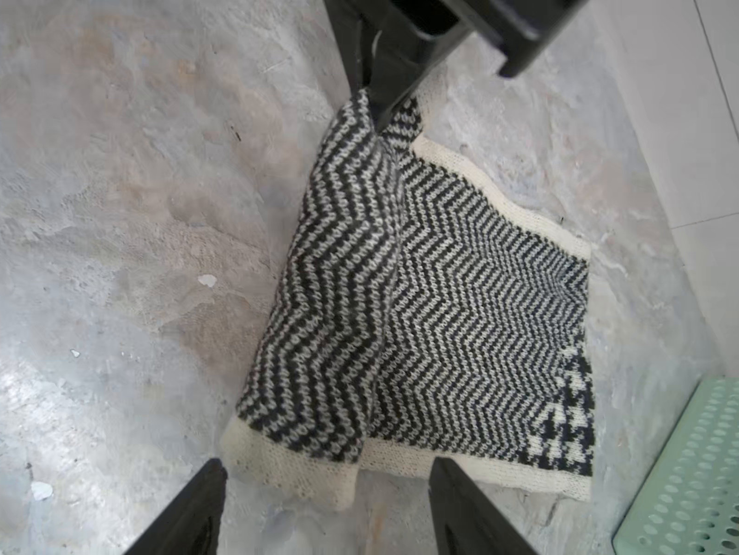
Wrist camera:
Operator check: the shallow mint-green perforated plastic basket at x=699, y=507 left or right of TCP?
right
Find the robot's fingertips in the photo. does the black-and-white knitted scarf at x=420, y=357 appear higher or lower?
higher
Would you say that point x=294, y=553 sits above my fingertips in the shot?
no
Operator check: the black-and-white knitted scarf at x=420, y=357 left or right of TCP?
right
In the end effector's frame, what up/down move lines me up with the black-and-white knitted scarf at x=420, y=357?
down: 53 mm
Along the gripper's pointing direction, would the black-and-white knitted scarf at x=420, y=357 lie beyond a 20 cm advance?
no
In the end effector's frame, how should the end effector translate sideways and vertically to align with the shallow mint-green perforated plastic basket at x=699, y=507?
right: 351 mm and down: 223 mm
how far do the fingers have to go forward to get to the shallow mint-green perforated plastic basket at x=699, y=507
about 117 mm
